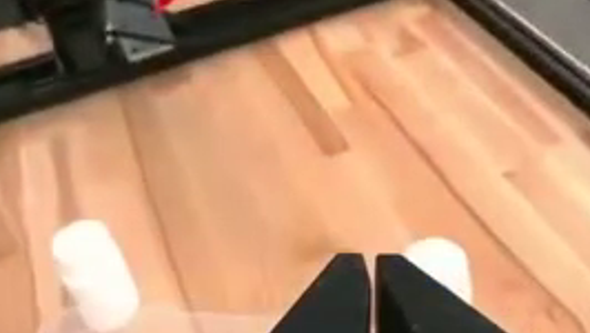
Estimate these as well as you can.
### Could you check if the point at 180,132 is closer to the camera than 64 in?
yes

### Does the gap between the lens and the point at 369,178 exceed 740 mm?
no

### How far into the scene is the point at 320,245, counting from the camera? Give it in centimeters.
53.1 cm

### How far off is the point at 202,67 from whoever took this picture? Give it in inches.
28.6 in

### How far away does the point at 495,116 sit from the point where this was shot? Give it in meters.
0.613 m

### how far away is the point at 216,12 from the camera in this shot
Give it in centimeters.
77.0 cm

